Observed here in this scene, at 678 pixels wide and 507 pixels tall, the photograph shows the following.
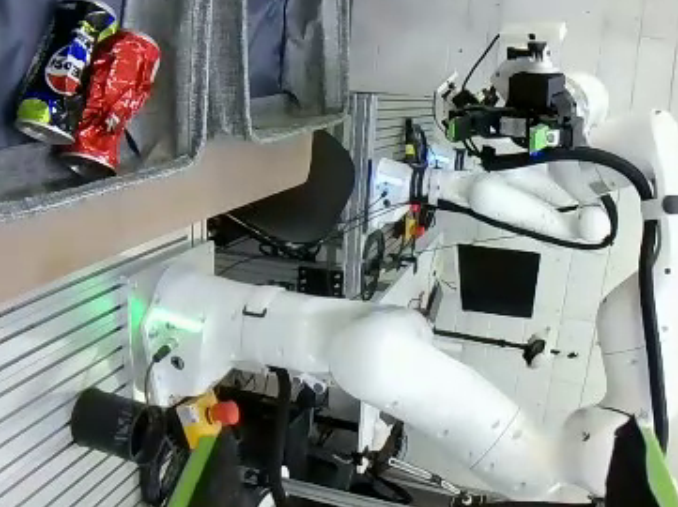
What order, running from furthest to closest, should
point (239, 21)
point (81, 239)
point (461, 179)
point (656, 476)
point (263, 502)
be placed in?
point (461, 179), point (263, 502), point (239, 21), point (81, 239), point (656, 476)

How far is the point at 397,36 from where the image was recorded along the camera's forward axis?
3.482 m

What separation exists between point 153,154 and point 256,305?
0.351 meters

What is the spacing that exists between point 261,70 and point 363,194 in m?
1.138

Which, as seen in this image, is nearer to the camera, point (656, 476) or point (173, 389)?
point (656, 476)

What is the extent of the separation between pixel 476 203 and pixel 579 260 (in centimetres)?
151.9

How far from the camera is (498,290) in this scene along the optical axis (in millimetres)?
2945

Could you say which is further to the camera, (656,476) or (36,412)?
(36,412)

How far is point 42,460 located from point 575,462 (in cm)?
65.9

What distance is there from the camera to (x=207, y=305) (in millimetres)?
947

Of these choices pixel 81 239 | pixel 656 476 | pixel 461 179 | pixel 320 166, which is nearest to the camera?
pixel 656 476

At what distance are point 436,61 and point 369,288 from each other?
68.41 inches

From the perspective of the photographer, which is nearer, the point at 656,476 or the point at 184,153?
the point at 656,476

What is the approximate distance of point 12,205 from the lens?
0.410 meters

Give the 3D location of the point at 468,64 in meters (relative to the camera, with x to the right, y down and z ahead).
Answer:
(0.662, -0.980, 3.387)

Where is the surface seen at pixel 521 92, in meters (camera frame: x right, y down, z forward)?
(0.208, -0.186, 0.750)

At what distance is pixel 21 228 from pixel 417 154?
200.4cm

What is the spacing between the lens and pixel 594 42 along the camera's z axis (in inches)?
124.25

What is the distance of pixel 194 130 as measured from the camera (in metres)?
0.622

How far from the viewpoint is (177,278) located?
3.208 ft

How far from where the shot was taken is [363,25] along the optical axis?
352.8cm

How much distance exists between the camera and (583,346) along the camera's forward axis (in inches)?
135.10

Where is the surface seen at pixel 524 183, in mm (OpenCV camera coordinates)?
(601, -230, 2142)
